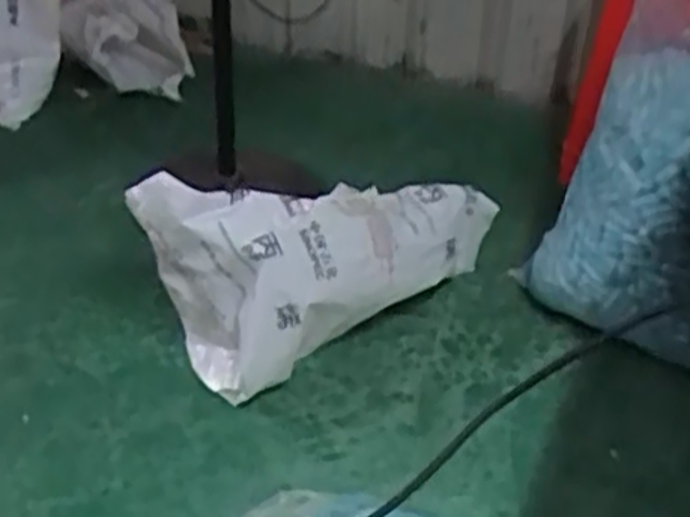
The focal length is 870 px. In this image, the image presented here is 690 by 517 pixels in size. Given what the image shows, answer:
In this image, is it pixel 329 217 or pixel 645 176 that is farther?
pixel 329 217

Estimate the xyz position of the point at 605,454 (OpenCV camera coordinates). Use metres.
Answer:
(0.448, 0.339, 1.535)

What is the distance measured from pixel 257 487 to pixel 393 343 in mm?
513

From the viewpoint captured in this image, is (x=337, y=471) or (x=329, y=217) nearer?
(x=337, y=471)

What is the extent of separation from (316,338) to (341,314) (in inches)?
3.35

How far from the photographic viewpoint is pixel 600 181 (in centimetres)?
173.0

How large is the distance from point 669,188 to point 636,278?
0.17 m

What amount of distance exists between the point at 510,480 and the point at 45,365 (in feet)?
3.07

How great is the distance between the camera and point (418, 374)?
67.47 inches

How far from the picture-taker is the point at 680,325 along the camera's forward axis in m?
1.57

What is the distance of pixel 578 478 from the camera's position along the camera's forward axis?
5.162 feet

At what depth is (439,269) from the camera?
1901 mm

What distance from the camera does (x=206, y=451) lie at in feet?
4.81

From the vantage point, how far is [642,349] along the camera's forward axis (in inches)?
66.94

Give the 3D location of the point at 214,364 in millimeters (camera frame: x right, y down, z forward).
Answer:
(-248, 201, 1651)

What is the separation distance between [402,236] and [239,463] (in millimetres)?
623

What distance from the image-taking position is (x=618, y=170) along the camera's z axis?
5.103 feet

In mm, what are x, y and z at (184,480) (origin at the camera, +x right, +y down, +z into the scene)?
(-277, 382, 1497)

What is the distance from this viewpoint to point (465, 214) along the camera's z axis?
6.664ft

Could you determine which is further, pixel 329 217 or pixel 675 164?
pixel 329 217

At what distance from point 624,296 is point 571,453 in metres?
0.30
